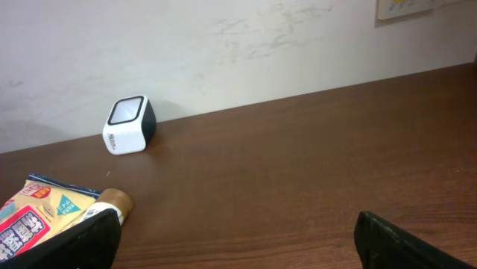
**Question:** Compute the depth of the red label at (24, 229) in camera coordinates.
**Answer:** approximately 28.3 centimeters

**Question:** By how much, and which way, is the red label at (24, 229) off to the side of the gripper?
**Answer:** left 25.1 centimeters

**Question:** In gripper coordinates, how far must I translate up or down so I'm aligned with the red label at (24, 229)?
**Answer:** down 14.8 centimeters

